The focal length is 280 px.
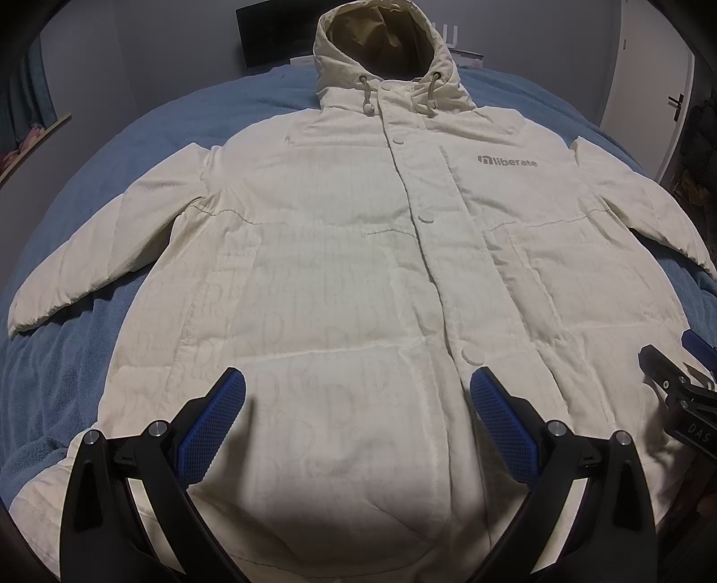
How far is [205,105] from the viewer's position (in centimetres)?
54.3

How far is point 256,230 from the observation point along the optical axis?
234 millimetres

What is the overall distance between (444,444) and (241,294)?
0.159m

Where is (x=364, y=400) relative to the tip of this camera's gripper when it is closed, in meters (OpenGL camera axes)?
(0.004, -0.016, 0.000)

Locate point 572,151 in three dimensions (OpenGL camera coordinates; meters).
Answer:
(0.361, 0.244, -0.314)

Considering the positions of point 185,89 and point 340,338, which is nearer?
point 340,338

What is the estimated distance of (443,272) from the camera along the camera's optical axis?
200mm

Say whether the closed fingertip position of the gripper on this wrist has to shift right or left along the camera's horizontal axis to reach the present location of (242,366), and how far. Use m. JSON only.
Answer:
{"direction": "left", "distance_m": 0.066}

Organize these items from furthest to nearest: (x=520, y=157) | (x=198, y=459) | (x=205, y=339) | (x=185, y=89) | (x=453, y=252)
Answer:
(x=185, y=89), (x=520, y=157), (x=453, y=252), (x=205, y=339), (x=198, y=459)

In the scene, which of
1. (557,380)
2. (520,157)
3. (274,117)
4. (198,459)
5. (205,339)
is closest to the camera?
(198,459)

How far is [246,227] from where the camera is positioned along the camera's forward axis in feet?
0.773

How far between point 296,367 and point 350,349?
3.1 cm

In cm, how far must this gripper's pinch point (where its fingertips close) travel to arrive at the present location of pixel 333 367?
1.9

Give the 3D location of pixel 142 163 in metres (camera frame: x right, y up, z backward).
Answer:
(-0.431, 0.267, -0.384)

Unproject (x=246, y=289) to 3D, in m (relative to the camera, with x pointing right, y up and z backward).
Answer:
(-0.079, 0.005, -0.187)

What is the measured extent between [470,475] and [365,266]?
15.5 cm

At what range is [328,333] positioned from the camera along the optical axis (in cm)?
16.0

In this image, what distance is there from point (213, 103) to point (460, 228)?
73.0cm

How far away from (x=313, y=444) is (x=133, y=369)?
142 millimetres

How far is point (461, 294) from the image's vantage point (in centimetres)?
18.4

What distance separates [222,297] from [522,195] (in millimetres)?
311

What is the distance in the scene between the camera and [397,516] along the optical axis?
0.094m

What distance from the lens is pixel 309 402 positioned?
13.0cm

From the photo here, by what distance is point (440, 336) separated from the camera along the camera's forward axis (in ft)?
0.527

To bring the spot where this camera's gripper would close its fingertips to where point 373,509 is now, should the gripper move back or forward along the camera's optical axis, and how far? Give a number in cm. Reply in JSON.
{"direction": "back", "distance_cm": 3.4}

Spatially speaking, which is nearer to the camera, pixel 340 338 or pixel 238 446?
pixel 238 446

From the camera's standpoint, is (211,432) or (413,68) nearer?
(211,432)
